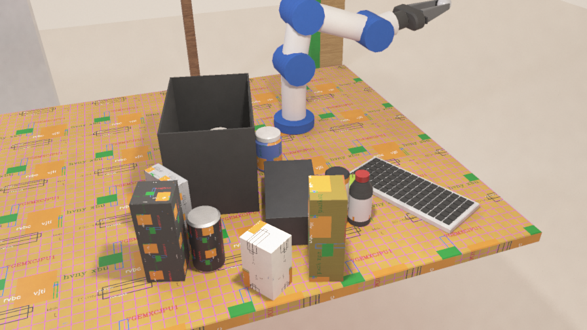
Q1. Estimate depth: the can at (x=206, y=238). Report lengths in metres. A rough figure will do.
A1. 0.9

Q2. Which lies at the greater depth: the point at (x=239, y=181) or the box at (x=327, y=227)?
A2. point at (x=239, y=181)

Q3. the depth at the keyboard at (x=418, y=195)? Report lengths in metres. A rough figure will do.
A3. 1.2

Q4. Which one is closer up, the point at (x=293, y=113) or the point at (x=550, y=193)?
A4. point at (x=293, y=113)

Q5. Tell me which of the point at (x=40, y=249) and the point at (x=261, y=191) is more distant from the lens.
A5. point at (x=261, y=191)

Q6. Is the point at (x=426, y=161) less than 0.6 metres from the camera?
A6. no

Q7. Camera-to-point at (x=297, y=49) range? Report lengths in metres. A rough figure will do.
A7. 1.4

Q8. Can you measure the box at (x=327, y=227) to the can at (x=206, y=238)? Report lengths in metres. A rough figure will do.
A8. 0.2

